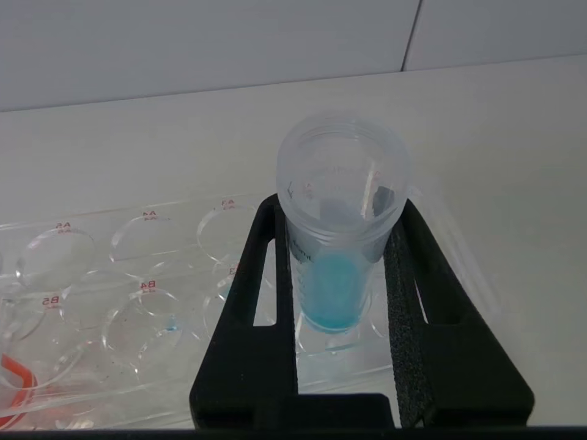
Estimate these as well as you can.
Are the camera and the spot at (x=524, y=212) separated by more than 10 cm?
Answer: yes
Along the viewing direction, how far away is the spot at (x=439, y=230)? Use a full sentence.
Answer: The spot at (x=439, y=230) appears at a camera distance of 27.1 cm.
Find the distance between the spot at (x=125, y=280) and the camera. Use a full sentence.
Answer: From the lens, the spot at (x=125, y=280) is about 24.5 cm away.
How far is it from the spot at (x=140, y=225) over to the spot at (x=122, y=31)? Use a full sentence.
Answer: From the spot at (x=140, y=225) to the spot at (x=122, y=31) it is 14.8 cm.
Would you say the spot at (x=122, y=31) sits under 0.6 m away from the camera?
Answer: yes
